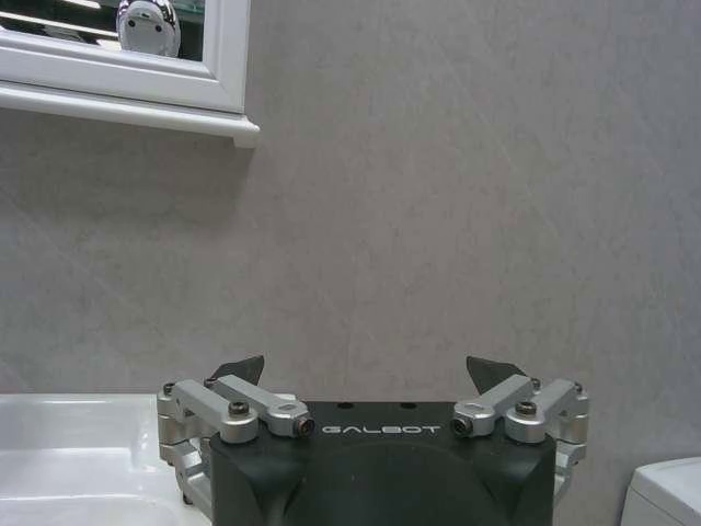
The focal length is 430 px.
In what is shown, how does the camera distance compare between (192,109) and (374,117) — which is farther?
(374,117)

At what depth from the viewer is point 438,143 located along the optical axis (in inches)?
26.24

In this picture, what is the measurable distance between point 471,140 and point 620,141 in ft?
0.96

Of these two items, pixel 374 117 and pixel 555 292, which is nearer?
pixel 374 117

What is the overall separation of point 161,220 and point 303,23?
0.34 m

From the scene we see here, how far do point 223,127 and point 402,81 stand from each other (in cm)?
29.8

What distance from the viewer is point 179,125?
1.572 ft

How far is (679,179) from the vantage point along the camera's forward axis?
0.78 metres

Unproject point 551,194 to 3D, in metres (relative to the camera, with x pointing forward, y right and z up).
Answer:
(0.725, 0.356, 0.121)

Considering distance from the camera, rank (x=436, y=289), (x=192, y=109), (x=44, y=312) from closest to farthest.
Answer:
(x=192, y=109)
(x=44, y=312)
(x=436, y=289)

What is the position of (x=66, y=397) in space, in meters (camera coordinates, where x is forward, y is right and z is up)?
(0.586, -0.384, -0.183)

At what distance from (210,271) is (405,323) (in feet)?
1.03

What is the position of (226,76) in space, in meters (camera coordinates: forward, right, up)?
(0.477, -0.132, 0.212)

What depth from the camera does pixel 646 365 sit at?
82.4 centimetres

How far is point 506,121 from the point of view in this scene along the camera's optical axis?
0.69 metres

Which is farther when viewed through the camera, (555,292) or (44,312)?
(555,292)

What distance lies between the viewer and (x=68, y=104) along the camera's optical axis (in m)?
0.45

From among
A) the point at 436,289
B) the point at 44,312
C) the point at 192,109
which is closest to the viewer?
the point at 192,109

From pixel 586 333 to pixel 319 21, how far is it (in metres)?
0.70

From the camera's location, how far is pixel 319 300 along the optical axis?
2.157 feet

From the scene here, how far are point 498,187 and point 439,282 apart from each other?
18.4cm

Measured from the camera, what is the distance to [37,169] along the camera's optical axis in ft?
1.79

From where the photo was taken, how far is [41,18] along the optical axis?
0.46 meters
